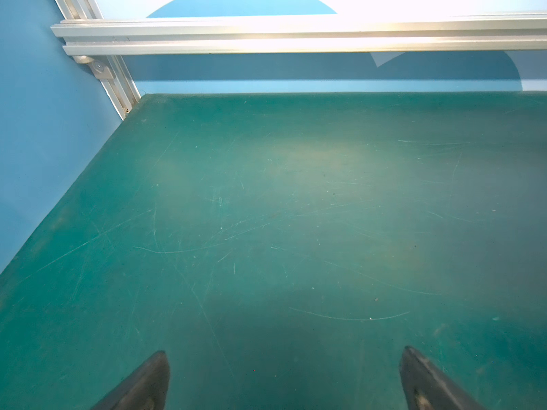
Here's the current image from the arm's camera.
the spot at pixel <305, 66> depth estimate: 0.358 meters
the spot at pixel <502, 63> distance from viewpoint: 0.336 meters
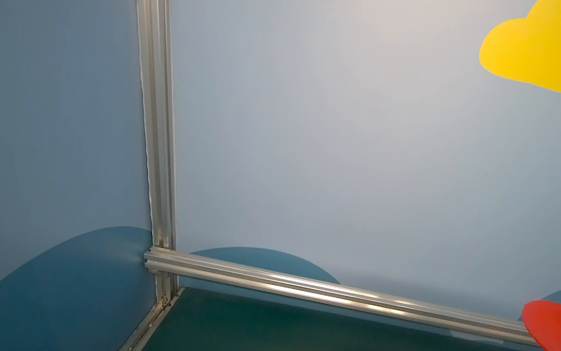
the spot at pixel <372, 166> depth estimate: 0.484 meters
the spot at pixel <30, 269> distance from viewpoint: 0.357 meters
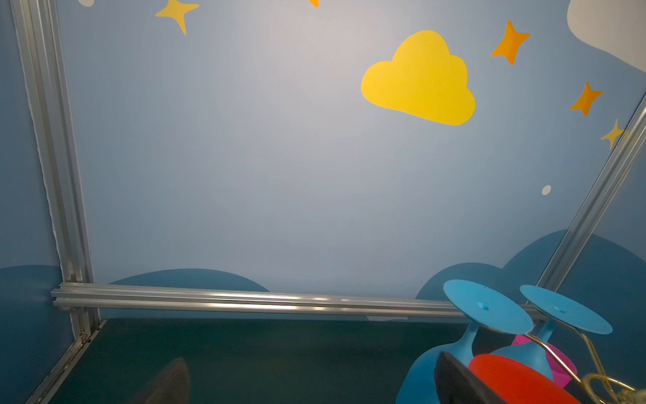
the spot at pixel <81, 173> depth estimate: 0.387 meters
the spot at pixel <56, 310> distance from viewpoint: 0.376 meters
